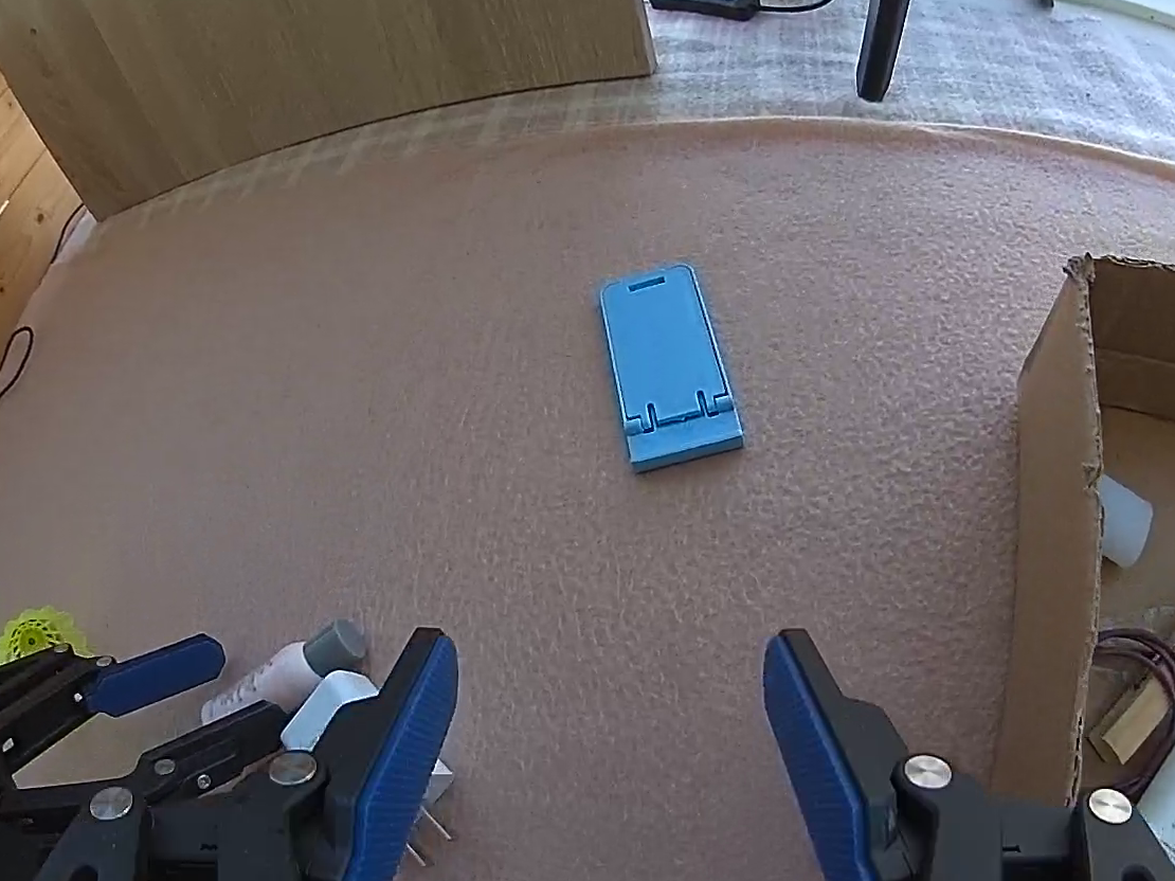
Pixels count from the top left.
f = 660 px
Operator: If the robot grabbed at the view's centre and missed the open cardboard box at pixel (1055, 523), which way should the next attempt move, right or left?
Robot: right
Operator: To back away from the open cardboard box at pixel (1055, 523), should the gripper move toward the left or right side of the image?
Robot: left
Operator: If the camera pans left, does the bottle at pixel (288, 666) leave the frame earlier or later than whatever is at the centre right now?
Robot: later
